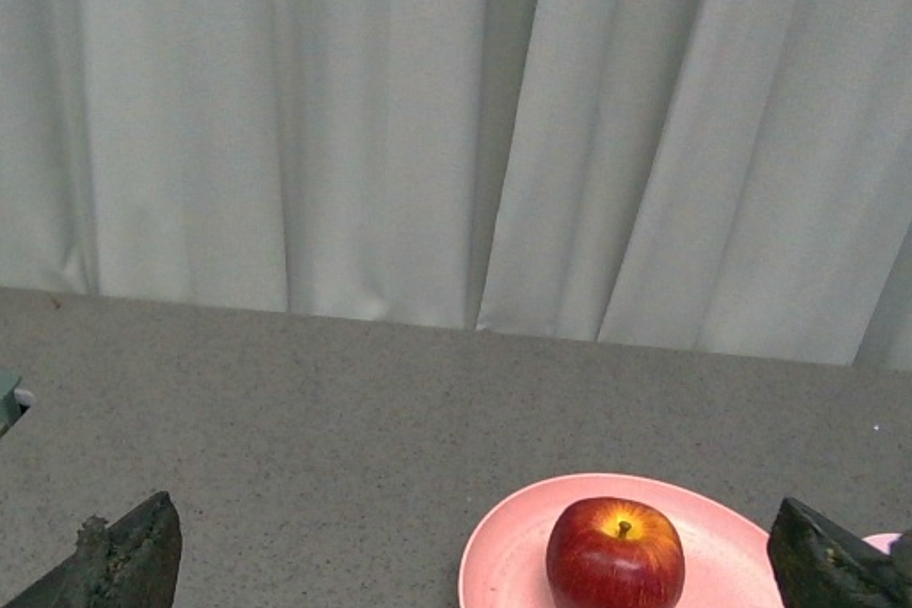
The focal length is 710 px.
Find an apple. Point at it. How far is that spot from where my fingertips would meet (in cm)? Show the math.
Where the fingertips would meet: pixel (475, 518), depth ≈ 10.2 cm
Apple: pixel (614, 555), depth ≈ 38.3 cm
Forward = object depth − fingertip depth = 38.3 − 10.2 = 28.1 cm
Right of the fingertips ≈ 10.4 cm
Down from the fingertips ≈ 7.1 cm
Straight-line distance = √(forward² + right² + down²) = √(28.1² + 10.4² + 7.1²) = 30.8 cm
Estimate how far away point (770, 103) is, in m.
0.612
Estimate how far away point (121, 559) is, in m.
0.082
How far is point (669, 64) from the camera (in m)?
0.604
